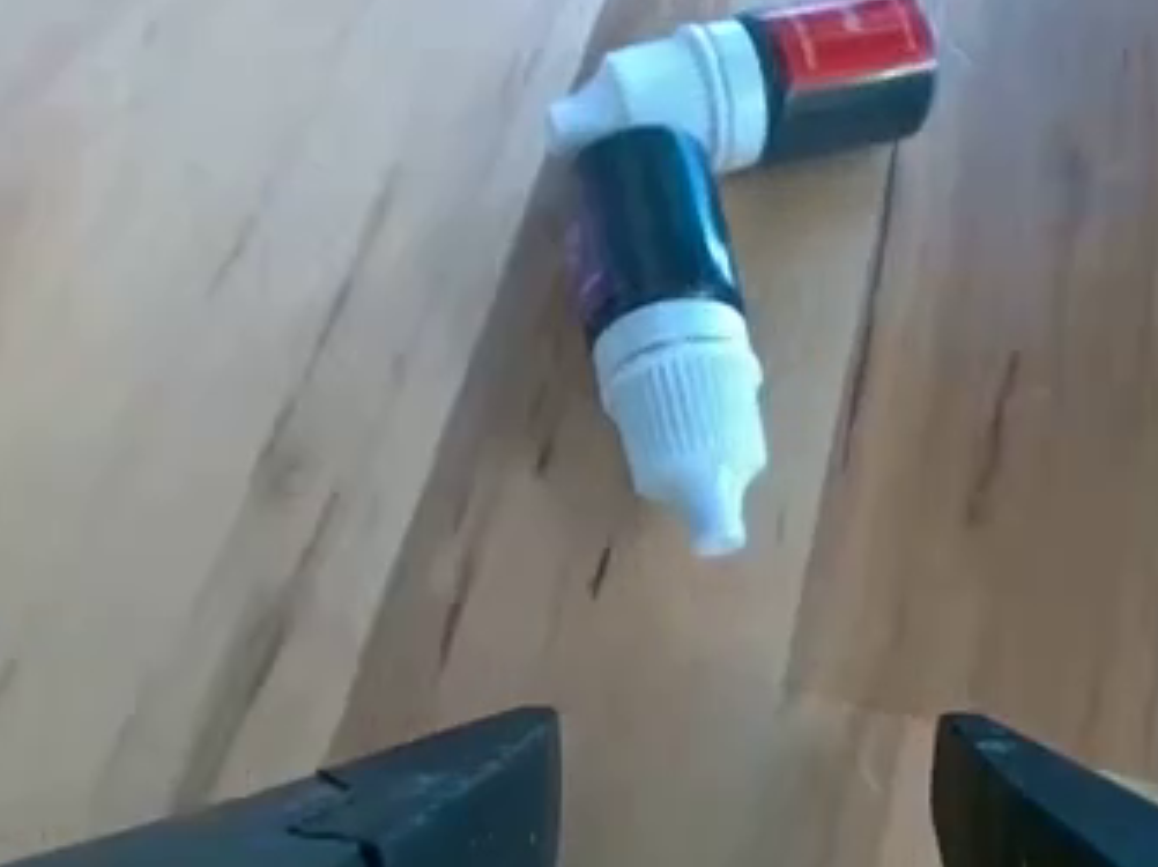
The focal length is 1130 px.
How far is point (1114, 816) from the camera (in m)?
0.080
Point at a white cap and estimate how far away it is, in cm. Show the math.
Pixel: (677, 365)
Opposite edges: (670, 304), (705, 551)
Size in the image = sqrt((705 - 670)**2 + (551 - 304)**2) = 249 px
Physical size ~ 2.6 cm
Depth = focal length * physical size / size in the image = 1130 * 2.6 / 249 = 11.8 cm
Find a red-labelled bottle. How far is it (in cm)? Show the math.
Pixel: (785, 81)
Opposite edges: (552, 125), (934, 56)
Size in the image = sqrt((934 - 552)**2 + (125 - 56)**2) = 388 px
Physical size ~ 4.9 cm
Depth = focal length * physical size / size in the image = 1130 * 4.9 / 388 = 14.3 cm
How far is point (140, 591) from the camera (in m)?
0.118
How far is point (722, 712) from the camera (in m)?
0.121
